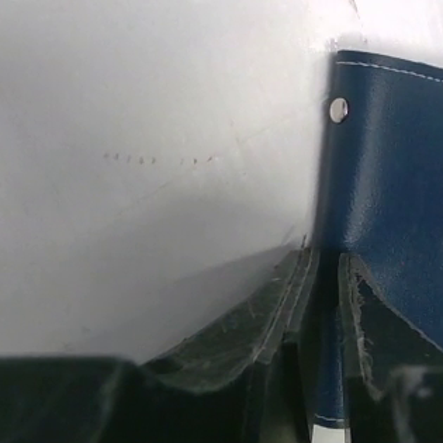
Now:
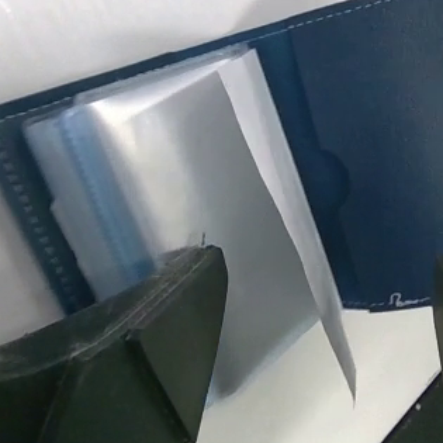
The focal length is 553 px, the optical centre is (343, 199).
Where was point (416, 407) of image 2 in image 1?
out of view
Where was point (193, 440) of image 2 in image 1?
on the gripper
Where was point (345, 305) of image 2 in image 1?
hidden
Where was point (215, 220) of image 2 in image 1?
hidden
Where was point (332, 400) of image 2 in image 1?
out of view
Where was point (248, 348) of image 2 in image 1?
out of view
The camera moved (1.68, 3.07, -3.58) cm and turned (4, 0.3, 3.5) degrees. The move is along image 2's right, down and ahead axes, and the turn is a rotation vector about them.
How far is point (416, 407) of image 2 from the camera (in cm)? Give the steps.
Same point in image 1: out of view, so can't triangulate
Depth ≈ 25.8 cm
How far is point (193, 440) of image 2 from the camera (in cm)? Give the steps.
Same point in image 1: it moves with the camera, so can't triangulate
Depth ≈ 11.9 cm
